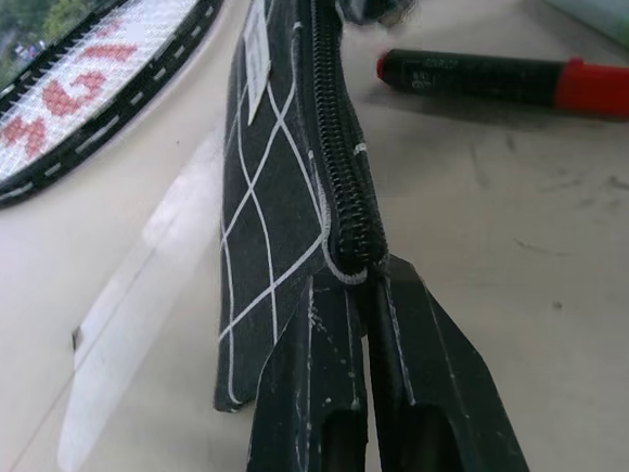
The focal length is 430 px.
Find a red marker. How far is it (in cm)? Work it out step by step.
Pixel: (497, 83)
Edge pixels: (516, 103), (521, 59)
Apparent size = √((521 − 516)² + (103 − 59)²) = 44 px
True size ≈ 1.8 cm
Distance = focal length × true size ÷ apparent size = 430 × 1.8 ÷ 44 = 17.6 cm
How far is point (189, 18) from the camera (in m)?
0.360
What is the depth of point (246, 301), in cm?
16.4
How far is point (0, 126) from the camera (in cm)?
41.0
